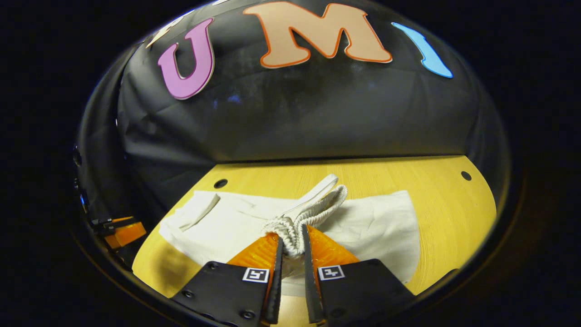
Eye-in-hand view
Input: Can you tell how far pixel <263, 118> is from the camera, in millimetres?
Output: 428 millimetres
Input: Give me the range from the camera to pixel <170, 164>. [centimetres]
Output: 57 centimetres
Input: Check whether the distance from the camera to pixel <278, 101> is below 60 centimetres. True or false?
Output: true
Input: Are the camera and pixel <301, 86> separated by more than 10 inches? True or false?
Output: true
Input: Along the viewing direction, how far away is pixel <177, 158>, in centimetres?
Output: 57 centimetres
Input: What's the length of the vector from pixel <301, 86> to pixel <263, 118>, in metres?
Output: 0.16 metres
